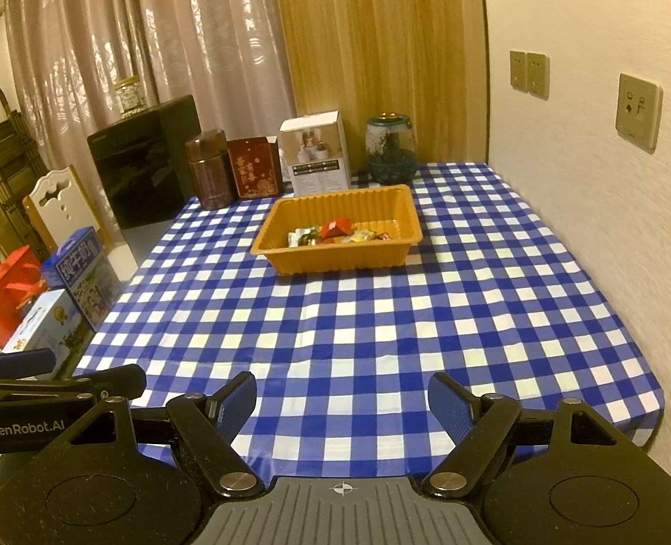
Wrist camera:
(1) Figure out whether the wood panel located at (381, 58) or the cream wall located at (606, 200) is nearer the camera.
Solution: cream wall
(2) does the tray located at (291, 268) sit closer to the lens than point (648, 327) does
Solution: No.
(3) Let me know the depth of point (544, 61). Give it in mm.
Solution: 499
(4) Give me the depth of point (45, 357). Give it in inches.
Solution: 7.9
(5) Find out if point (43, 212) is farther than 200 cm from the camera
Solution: No.
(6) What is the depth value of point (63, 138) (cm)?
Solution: 162.0
